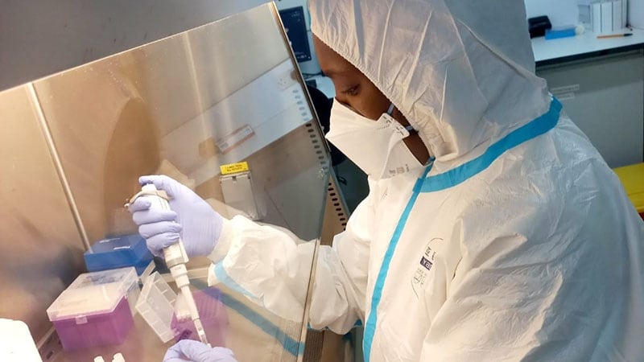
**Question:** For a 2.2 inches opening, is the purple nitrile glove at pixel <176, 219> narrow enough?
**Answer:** no

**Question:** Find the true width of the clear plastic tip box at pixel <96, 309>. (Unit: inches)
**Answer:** 4.2 inches

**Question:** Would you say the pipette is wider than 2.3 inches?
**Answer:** no

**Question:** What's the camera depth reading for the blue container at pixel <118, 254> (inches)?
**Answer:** 48.3 inches

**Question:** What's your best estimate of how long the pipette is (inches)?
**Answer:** 9.3 inches

